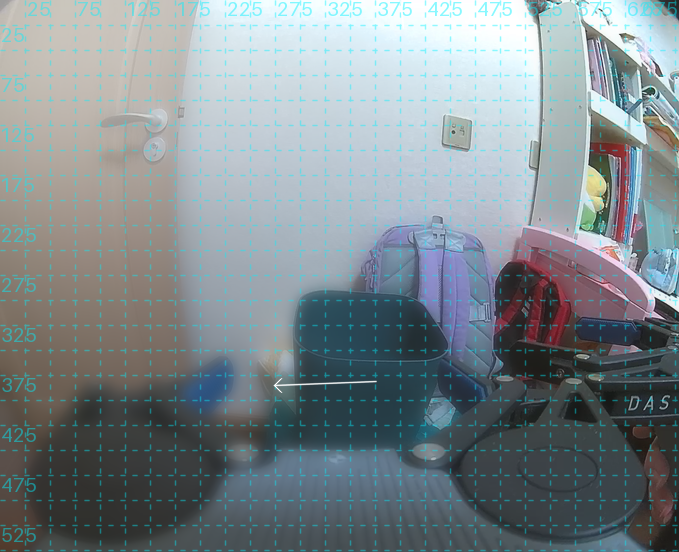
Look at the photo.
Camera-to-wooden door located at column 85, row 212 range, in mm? About 551 millimeters.
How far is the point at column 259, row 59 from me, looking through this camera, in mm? About 633 millimeters.
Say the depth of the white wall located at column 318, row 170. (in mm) About 754 millimeters.
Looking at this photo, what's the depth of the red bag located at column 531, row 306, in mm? About 696 millimeters.
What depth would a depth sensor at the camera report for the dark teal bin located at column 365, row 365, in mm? About 376 millimeters.
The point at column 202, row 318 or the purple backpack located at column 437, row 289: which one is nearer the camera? The purple backpack located at column 437, row 289.
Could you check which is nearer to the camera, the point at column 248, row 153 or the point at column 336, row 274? The point at column 248, row 153.
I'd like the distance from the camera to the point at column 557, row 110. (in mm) About 626 millimeters.
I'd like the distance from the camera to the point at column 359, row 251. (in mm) About 835 millimeters.
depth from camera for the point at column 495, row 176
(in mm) About 777 millimeters.
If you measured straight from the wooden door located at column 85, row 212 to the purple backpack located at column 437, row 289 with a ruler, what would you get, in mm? About 842 millimeters.
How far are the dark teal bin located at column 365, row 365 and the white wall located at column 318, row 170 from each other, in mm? About 540 millimeters.
